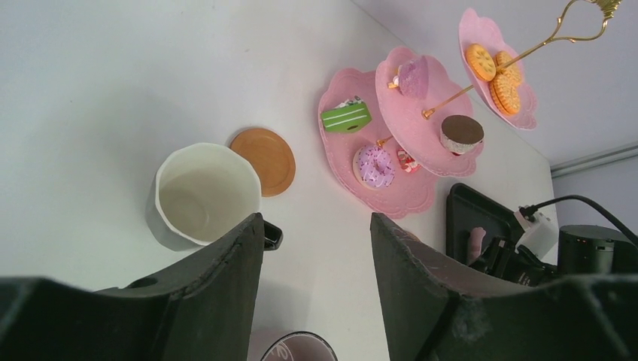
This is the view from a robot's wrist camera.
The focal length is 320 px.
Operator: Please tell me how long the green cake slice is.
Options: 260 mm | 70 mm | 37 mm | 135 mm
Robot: 70 mm
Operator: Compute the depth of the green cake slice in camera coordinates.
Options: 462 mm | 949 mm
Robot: 462 mm
